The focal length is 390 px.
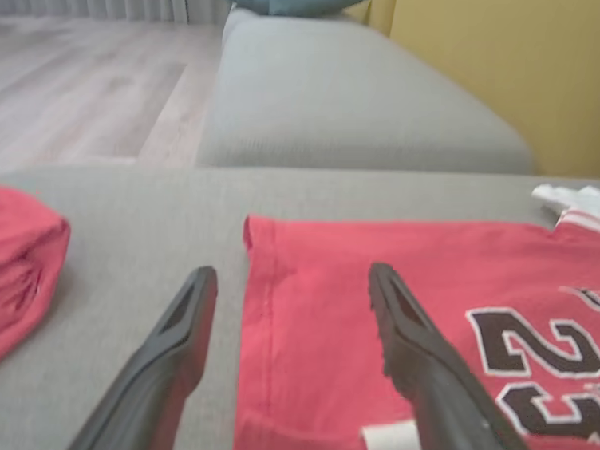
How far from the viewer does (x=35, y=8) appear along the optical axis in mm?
3138

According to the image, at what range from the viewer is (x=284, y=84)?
28.34 inches

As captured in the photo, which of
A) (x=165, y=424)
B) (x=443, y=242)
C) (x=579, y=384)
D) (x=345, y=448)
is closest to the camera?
(x=165, y=424)

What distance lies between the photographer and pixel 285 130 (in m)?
0.600

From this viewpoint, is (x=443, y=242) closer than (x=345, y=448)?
No

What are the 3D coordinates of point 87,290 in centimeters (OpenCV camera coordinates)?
(-14.1, 4.3, 25.1)

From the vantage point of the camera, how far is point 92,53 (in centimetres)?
226.5

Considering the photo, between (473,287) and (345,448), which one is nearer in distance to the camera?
(345,448)

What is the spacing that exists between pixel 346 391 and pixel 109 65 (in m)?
2.337

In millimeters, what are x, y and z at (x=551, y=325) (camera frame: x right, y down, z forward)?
(160, 64, 245)

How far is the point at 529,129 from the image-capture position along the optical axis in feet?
2.399

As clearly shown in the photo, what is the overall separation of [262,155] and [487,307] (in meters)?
0.409

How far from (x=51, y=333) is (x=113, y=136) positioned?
1274mm

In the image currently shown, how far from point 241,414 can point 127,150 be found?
1.254 metres

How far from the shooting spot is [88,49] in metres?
2.318

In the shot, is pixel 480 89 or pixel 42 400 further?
pixel 480 89

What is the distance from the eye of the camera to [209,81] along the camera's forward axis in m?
1.972

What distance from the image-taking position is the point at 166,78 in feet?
6.456

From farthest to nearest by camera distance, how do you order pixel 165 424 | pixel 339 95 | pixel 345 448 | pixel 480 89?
pixel 480 89, pixel 339 95, pixel 345 448, pixel 165 424

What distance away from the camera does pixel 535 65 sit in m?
0.723

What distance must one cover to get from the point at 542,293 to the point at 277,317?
18.3cm

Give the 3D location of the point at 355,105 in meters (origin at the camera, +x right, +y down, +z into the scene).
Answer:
(0.092, -0.199, 0.663)

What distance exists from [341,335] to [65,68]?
7.563 ft
